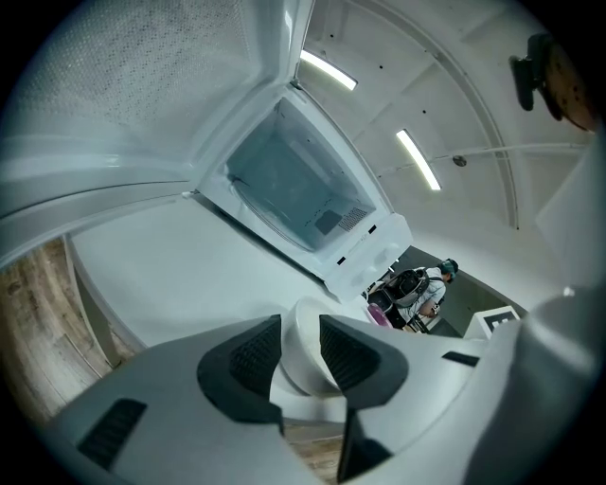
In this image, the depth of the spot at pixel 392,188 is roughly 3828mm.
Of the spot at pixel 357,190 and the spot at pixel 262,296, the one nearer the lens is the spot at pixel 262,296.
In camera coordinates, the spot at pixel 389,180 has a depth of 3686mm.
Subtracting the depth of the spot at pixel 359,237 from that of the spot at pixel 249,159 gives 78mm.
The spot at pixel 250,294 sits 158mm from the camera.
A straight line from the spot at pixel 250,294 to the spot at pixel 392,188 would be 5031mm long.
